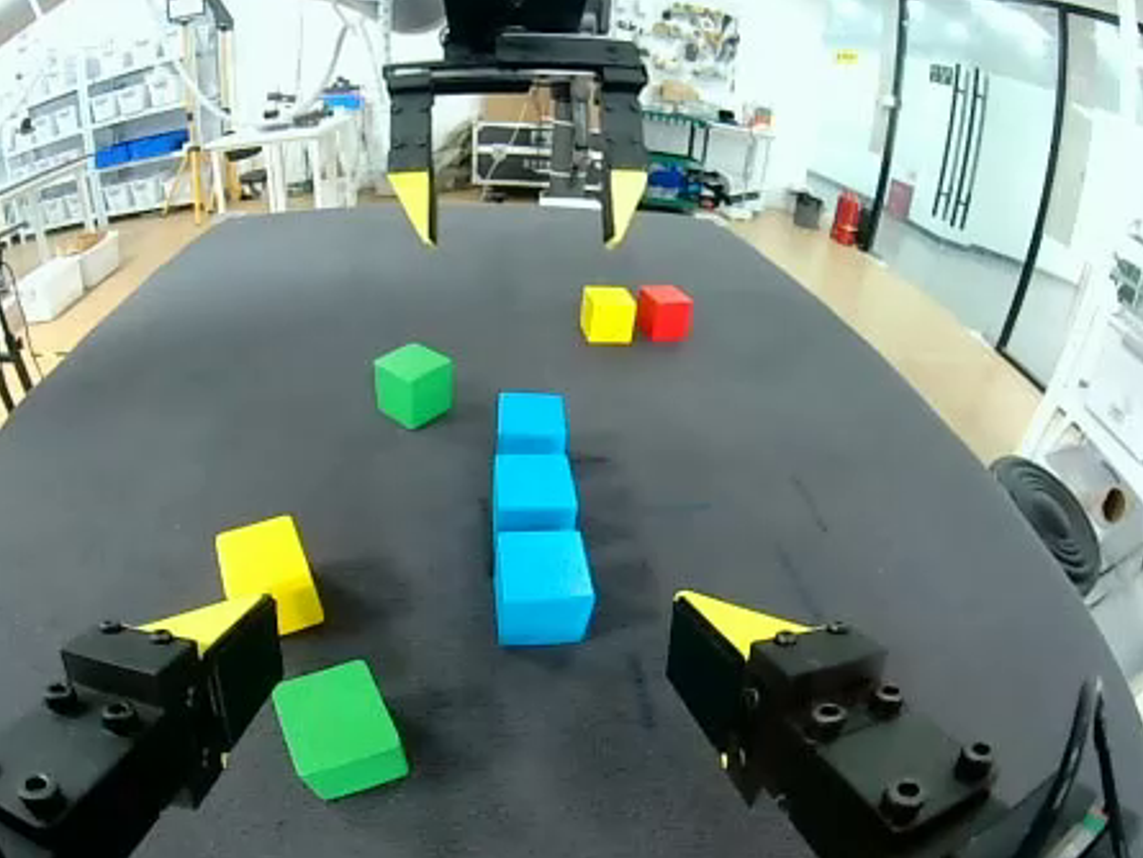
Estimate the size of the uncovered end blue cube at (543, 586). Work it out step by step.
Real size ≈ 3.1 cm
Opposite edges: (497, 586), (592, 586)
Apparent size = 592 - 497 = 95 px
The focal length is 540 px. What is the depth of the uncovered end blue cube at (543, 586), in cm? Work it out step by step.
Depth = focal length × real size / apparent size = 540 × 3.1 / 95 = 17.6 cm
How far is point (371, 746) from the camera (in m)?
0.120
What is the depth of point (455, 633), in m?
0.184
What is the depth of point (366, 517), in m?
0.228
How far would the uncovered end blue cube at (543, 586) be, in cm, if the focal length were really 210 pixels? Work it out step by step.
Depth = focal length × real size / apparent size = 210 × 3.1 / 95 = 6.9 cm
